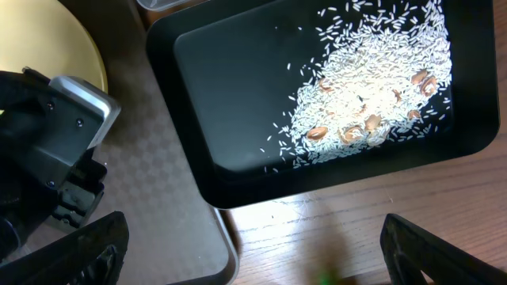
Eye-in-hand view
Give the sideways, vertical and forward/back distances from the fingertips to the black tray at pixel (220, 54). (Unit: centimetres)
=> 3.2 to the left, 4.4 up, 19.6 forward
